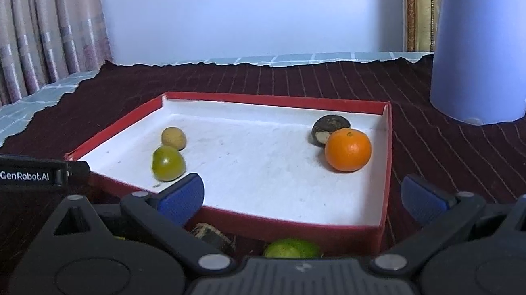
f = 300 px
nearer the camera? the blue kettle or the red-rimmed white tray
the red-rimmed white tray
How wide does the orange measure? A rough figure will do. Spell it out.
four centimetres
Roughly how far is the blue kettle seen at (489, 64) from the orange seen at (347, 149) in the actual scene? A rough figure will do. Spell it out.
twenty-one centimetres
If I'm looking through this camera, how far away is the orange? A rough figure will do. Spell it out.
twenty-six centimetres
